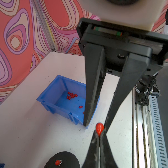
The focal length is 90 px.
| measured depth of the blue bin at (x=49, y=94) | 19.4 inches |
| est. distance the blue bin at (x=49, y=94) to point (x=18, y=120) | 7.8 inches |
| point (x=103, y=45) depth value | 3.6 inches |
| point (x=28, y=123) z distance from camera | 20.0 inches |
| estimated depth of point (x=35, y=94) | 24.2 inches |
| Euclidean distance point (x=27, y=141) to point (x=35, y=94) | 9.5 inches |
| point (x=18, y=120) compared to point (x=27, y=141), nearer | Point (x=27, y=141) |
